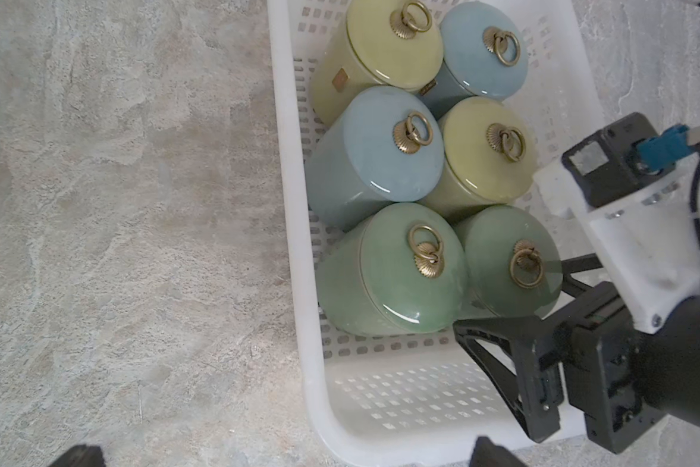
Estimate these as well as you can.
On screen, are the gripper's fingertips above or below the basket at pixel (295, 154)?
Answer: Below.
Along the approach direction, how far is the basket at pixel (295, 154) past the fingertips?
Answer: Approx. 6.5 inches.
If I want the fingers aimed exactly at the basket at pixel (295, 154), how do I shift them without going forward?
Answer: 0.1 inches right, then 0.7 inches up.
